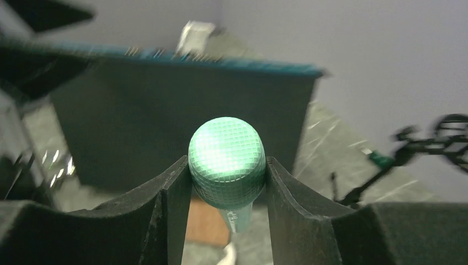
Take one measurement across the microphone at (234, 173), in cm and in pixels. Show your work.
True span ≈ 3.9 cm
Endpoints: (194, 183), (265, 166)
Apparent span = √((265 - 194)² + (183 - 166)²) = 73 px
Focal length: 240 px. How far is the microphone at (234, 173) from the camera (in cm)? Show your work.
Depth = focal length × true span / apparent span = 240 × 3.9 / 73 = 12.8 cm
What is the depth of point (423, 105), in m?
0.50
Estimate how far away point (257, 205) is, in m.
0.54
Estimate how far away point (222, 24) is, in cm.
92.3
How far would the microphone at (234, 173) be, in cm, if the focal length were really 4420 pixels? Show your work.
Depth = focal length × true span / apparent span = 4420 × 3.9 / 73 = 236.1 cm
